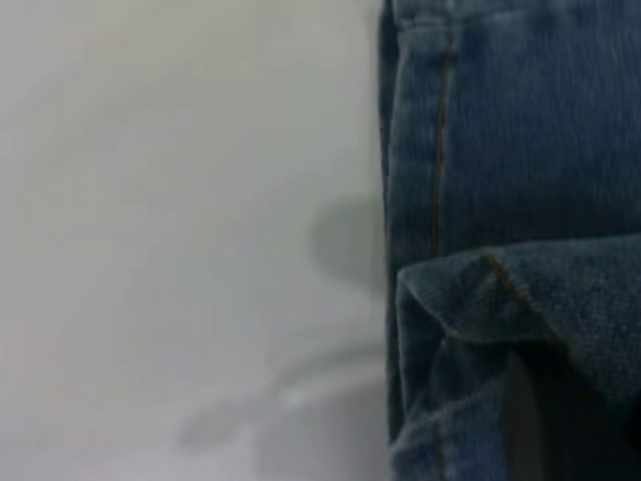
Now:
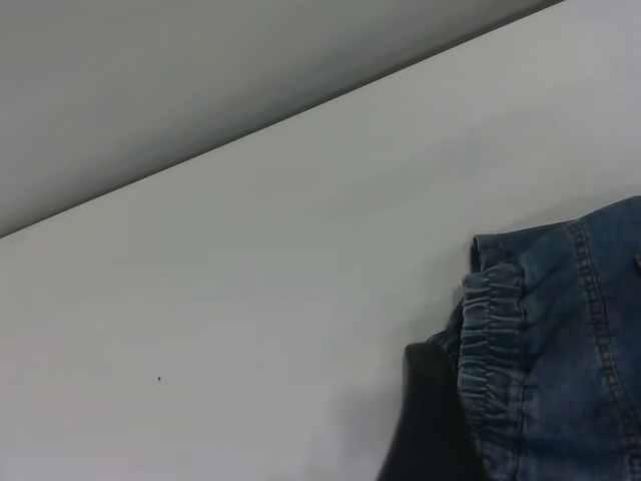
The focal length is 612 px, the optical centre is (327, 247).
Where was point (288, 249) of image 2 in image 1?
[166, 47]
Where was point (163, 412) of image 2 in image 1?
out of view
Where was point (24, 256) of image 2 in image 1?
out of view
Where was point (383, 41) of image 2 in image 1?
out of view
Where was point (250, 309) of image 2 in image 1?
[94, 214]
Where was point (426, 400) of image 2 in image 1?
on the gripper
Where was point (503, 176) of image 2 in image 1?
out of view
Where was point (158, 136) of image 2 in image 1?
out of view
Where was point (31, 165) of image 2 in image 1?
out of view
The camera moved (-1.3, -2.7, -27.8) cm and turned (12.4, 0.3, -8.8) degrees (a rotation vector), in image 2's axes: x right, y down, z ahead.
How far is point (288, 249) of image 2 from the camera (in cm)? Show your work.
Same point in image 1: (166, 47)
Lens distortion: small
Without the rotation = (166, 47) rotated by (-12.4, -0.3, 8.8) degrees = (192, 164)
Parallax in x = 192 - 288 = -96 px
Pixels from centre = 192 - 327 = -135 px
Depth = (focal length * move right - pixels from centre * move ahead) / parallax = (612 * (-1.3) - (-135) * (-27.8)) / (-96) = (-795.6 - 3753) / (-96) = -4548.6 / (-96) = 47.4 cm
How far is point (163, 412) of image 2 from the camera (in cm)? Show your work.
Same point in image 1: out of view, so can't triangulate
Estimated depth: about 43.7 cm
